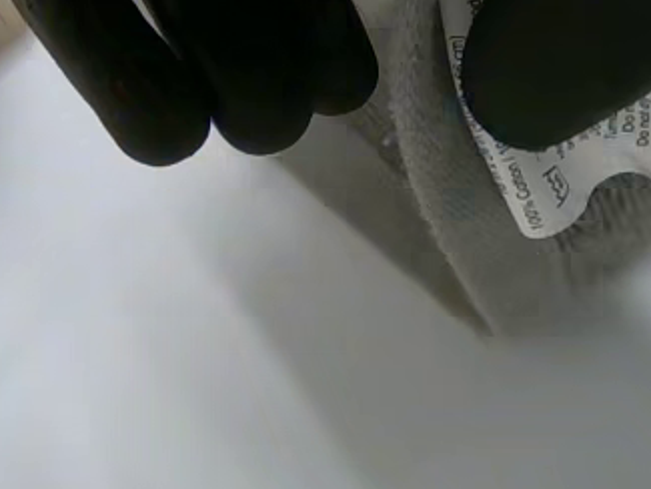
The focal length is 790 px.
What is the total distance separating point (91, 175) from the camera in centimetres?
29.1

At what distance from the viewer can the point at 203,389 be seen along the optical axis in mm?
235

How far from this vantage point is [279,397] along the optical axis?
0.226 m

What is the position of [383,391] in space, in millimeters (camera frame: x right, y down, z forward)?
(16, 39, 218)

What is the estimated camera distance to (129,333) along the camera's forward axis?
26.2 centimetres

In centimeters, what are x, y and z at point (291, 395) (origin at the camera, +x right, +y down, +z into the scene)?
(-0.9, 4.2, 22.5)

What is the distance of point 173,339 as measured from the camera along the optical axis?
0.244 m

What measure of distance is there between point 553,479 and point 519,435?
0.042ft

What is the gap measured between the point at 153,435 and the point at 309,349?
0.184ft

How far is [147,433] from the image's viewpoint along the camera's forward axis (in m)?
0.244

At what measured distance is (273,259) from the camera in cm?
23.8

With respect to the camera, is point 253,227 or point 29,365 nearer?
point 253,227

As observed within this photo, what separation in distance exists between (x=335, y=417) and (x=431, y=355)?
0.031 metres

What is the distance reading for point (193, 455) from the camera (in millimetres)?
233

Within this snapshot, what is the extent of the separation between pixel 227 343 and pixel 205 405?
1.9 centimetres

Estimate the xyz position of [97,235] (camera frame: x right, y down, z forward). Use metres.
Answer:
(-0.081, -0.004, 0.283)

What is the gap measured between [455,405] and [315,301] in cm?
4.9

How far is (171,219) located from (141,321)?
0.112ft

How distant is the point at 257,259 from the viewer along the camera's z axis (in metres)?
0.239
